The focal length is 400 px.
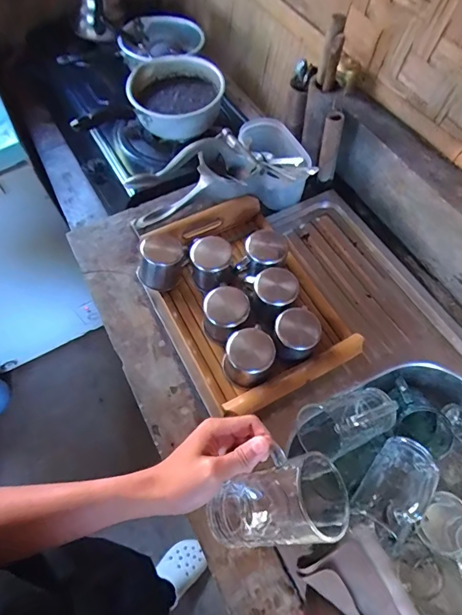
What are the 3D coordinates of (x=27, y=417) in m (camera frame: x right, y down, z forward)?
(-0.736, 0.398, 1.463)

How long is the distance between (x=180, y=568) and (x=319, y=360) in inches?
37.38

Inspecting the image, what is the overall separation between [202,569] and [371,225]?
1.077 metres

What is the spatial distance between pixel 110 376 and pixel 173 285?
98.6 centimetres

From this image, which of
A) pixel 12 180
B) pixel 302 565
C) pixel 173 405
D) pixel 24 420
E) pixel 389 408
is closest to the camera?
pixel 302 565

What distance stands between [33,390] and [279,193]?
1259 millimetres

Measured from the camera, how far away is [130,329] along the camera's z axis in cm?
64.1

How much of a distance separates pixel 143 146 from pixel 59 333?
0.894 metres

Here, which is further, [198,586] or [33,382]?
[33,382]

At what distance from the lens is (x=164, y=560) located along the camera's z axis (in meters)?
1.190

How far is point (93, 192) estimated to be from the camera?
2.994 ft

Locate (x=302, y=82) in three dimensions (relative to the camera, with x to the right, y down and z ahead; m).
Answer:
(0.125, -0.394, 0.709)

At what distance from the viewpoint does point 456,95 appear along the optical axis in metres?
0.617

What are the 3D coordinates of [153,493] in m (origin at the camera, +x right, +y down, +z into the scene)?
(-0.070, 0.168, 0.365)

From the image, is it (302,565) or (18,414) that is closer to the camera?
(302,565)

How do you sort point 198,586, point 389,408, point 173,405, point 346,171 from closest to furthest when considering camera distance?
point 389,408 → point 173,405 → point 346,171 → point 198,586

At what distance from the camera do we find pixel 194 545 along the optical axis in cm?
121.1

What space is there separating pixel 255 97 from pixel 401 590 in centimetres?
101.7

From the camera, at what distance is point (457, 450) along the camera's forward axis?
602 mm

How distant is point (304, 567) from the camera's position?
0.375m

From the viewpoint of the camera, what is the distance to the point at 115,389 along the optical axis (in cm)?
148.9

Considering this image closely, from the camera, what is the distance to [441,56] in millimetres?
614

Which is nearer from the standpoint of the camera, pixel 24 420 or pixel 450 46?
pixel 450 46
